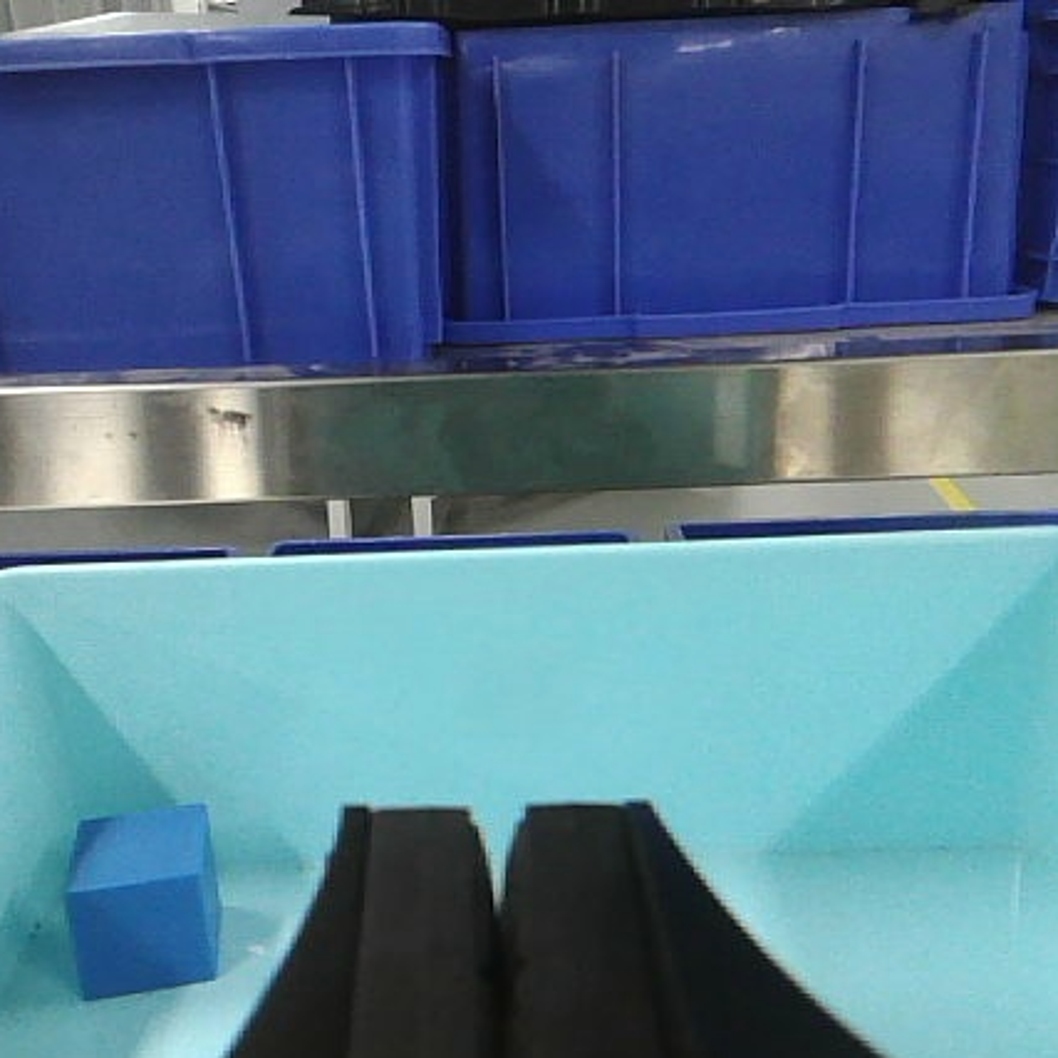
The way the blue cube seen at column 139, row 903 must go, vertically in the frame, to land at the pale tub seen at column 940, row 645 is up.
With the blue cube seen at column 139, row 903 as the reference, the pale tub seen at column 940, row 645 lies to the right in the picture.
